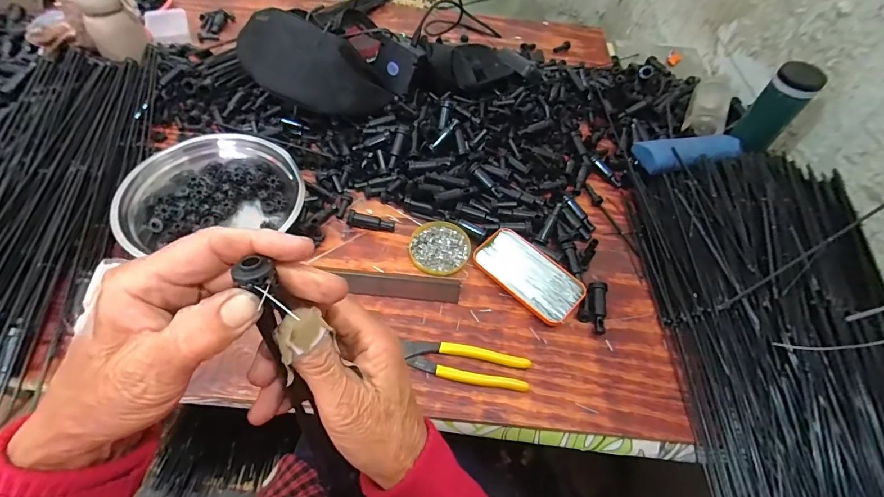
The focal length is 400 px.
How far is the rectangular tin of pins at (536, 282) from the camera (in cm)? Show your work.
Endpoints: (485, 241), (573, 310)
Actual span ~ 15.1 cm
Apparent span = sqrt((573 - 485)**2 + (310 - 241)**2) = 112 px
Distance from the camera = focal length * actual span / apparent span = 400 * 15.1 / 112 = 53.9 cm
